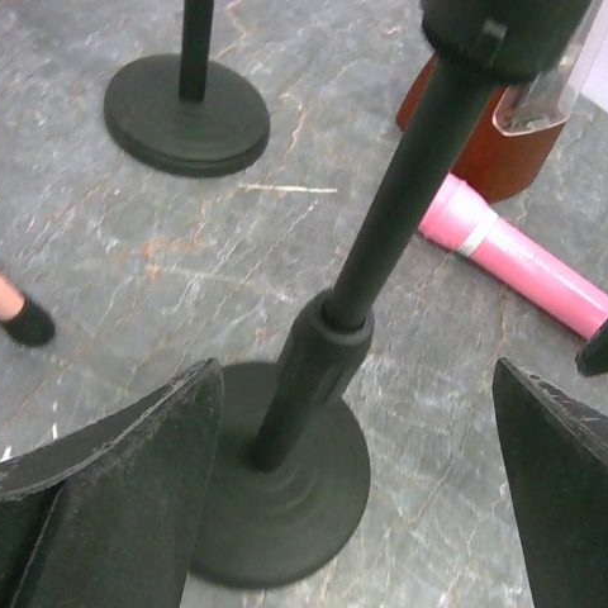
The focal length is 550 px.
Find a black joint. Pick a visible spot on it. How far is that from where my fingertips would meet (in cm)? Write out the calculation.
Where the fingertips would meet: at (358, 374), depth ≈ 14.9 cm
Black joint: at (31, 326), depth ≈ 25.6 cm
Ahead = object depth − fingertip depth = 25.6 − 14.9 = 10.7 cm
Right of the fingertips ≈ -15.6 cm
Down from the fingertips ≈ -0.9 cm
Total distance = √(ahead² + right² + down²) = √(10.7² + (-15.6)² + (-0.9)²) = 18.9 cm
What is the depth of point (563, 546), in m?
0.097
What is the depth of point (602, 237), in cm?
45.8
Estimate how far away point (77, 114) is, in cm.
35.3
